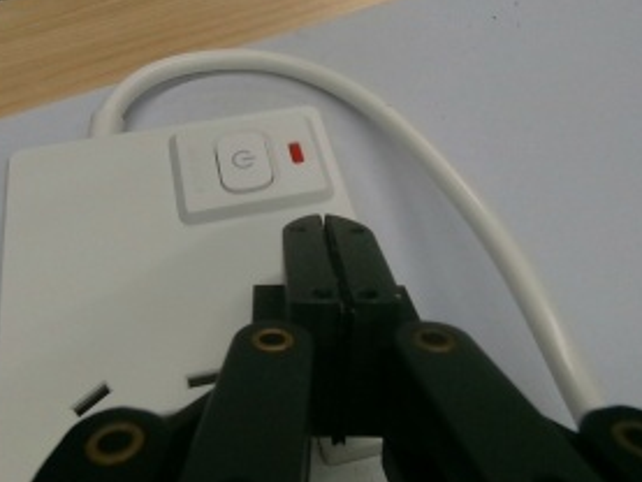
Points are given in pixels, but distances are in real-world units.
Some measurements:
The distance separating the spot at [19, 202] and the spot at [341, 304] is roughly 8.9 centimetres.
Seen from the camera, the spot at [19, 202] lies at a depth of 11.8 centimetres.
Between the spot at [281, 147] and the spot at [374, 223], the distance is 4.0 centimetres.
